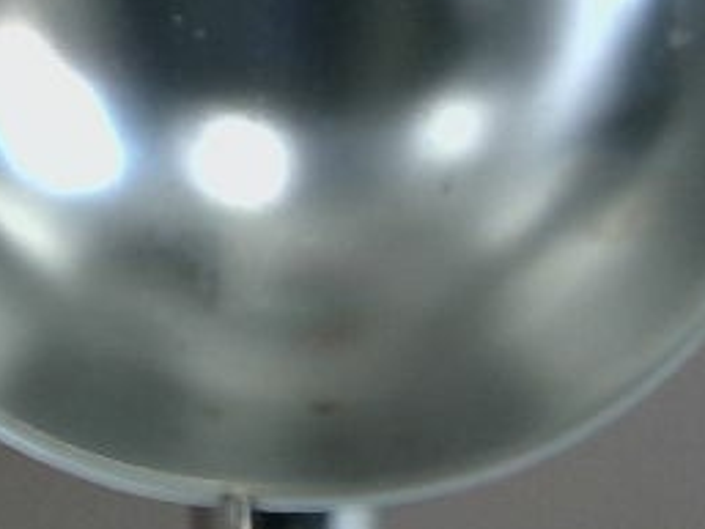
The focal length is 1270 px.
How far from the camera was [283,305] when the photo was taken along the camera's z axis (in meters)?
0.12

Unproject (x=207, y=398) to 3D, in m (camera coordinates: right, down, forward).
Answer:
(-0.013, 0.012, 0.115)

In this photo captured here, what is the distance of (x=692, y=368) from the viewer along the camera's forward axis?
24.2 cm

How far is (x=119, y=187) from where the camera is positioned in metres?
0.12

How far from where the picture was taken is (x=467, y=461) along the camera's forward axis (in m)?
0.12

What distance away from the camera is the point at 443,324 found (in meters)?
0.12

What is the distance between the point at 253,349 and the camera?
0.389ft

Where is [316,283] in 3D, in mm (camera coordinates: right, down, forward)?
(-3, 2, 122)

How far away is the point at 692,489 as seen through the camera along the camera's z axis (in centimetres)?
25.2

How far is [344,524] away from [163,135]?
40 millimetres

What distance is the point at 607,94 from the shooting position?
129 millimetres

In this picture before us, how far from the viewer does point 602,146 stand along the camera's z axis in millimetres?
129

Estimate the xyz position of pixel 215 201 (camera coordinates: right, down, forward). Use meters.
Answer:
(-0.013, -0.006, 0.124)
